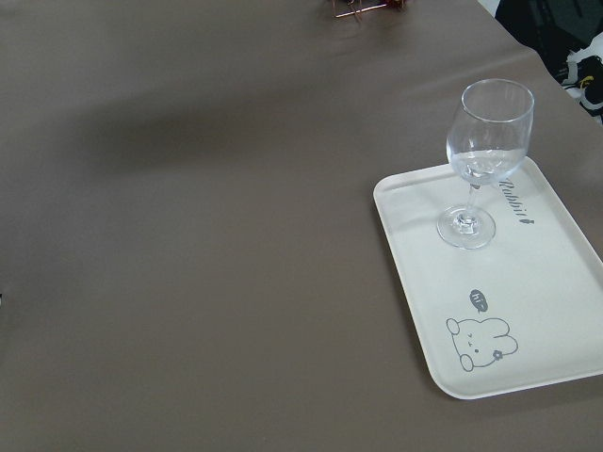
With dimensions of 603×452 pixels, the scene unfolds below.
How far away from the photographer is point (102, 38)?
3.375ft

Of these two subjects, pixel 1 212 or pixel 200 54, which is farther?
pixel 200 54

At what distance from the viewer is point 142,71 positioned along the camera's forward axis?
2.976 ft

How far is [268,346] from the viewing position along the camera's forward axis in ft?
1.628

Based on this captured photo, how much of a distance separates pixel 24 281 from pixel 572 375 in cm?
68.4

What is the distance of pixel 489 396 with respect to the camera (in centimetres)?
42.8

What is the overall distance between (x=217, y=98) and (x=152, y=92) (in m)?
0.145

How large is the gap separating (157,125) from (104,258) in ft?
0.933

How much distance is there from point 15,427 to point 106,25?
93.8 centimetres

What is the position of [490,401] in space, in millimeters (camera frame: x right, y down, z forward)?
(184, 173, 426)

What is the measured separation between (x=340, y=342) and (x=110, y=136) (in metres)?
0.572

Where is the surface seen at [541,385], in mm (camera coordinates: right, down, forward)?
(233, 158, 425)

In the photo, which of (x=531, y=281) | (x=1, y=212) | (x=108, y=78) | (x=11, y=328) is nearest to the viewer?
(x=531, y=281)

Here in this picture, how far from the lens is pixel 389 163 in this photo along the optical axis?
0.641 meters

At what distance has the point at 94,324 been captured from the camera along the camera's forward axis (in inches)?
21.58

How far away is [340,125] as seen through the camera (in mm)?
709

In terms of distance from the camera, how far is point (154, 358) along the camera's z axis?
0.508 m

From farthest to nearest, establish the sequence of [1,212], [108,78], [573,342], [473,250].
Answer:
[108,78], [1,212], [473,250], [573,342]

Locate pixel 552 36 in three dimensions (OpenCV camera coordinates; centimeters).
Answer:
(45.0, -34.0, 78.2)

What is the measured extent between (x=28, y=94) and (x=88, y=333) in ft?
2.115

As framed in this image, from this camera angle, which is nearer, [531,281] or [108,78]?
[531,281]

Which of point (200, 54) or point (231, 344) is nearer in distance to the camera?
point (231, 344)

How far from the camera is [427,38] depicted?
82.3 cm
